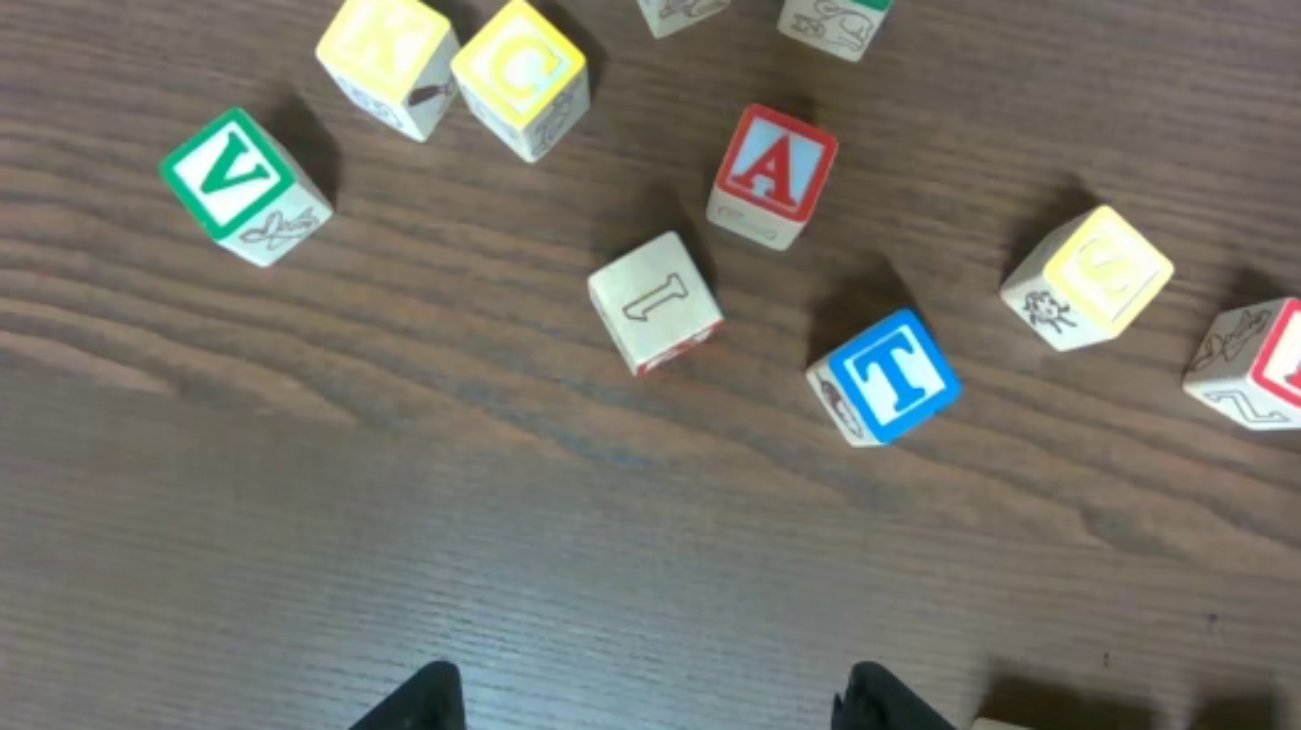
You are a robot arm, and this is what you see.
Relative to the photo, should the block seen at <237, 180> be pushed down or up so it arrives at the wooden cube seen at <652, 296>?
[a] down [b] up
[a] down
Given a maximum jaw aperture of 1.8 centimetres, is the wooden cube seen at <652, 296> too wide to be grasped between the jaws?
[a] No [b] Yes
[b] Yes
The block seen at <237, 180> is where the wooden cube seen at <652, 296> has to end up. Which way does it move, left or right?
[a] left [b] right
[a] left
